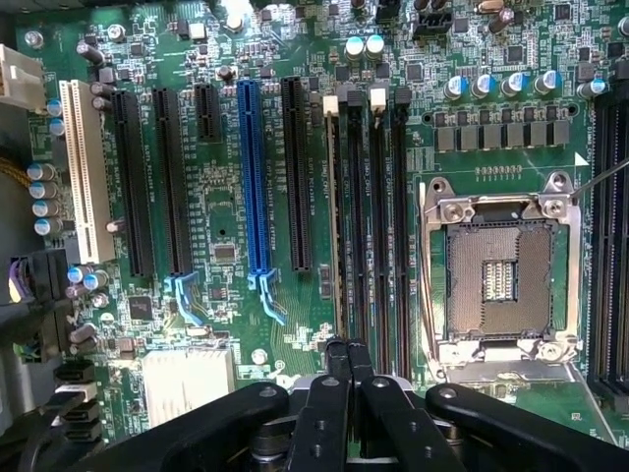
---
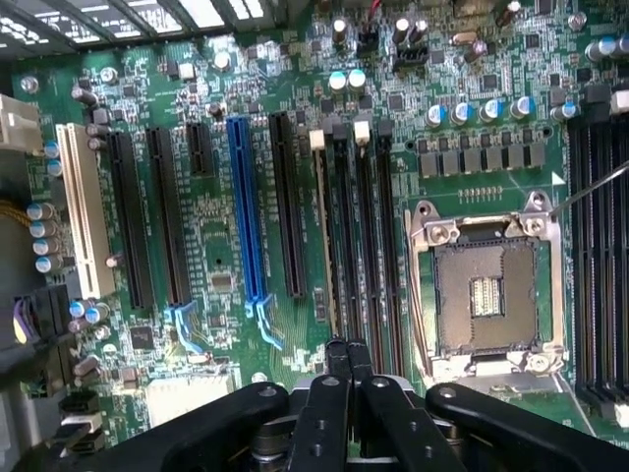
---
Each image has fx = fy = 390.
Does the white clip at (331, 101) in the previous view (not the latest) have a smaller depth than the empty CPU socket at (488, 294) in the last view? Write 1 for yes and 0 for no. 1
